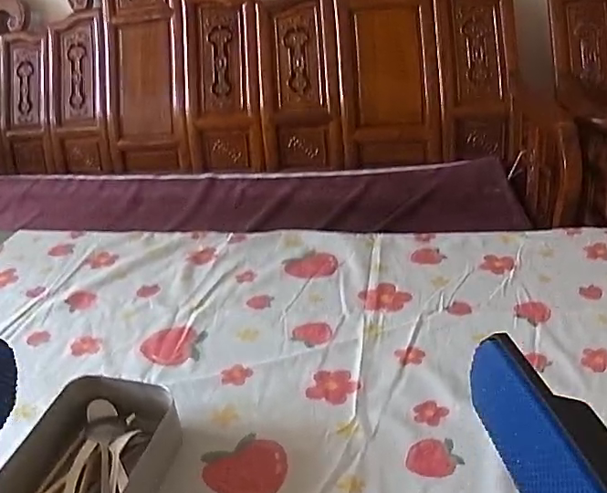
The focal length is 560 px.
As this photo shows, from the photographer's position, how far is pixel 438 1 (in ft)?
4.405

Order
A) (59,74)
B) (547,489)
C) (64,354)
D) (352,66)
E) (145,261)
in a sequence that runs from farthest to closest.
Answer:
(59,74) → (352,66) → (145,261) → (64,354) → (547,489)

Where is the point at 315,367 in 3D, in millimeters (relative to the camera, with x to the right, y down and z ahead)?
(15, 136, 622)

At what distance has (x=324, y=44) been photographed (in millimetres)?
1439

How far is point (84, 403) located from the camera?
0.545m

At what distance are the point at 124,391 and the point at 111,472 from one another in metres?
0.095

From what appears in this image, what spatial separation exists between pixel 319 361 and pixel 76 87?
53.93 inches

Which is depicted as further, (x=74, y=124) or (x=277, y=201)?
(x=74, y=124)

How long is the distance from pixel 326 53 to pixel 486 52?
0.432 metres

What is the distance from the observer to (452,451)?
1.617 feet

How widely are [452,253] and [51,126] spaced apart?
4.535 ft

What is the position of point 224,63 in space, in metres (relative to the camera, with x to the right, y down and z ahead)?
(-0.218, -0.510, 1.503)

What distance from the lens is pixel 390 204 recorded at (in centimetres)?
125.5

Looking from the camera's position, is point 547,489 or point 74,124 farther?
point 74,124

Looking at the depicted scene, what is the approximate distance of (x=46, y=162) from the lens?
1688 mm

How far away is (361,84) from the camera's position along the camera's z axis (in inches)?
56.83

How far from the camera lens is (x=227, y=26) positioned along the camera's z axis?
4.839 feet

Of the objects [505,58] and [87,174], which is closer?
[505,58]

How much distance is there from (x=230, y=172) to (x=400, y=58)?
0.560 m

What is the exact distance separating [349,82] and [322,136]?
0.162 metres

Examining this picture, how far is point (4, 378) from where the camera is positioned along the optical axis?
10.7cm

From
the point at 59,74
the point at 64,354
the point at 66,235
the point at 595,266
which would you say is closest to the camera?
the point at 64,354

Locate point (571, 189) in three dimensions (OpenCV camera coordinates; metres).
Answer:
(0.458, -0.086, 0.877)
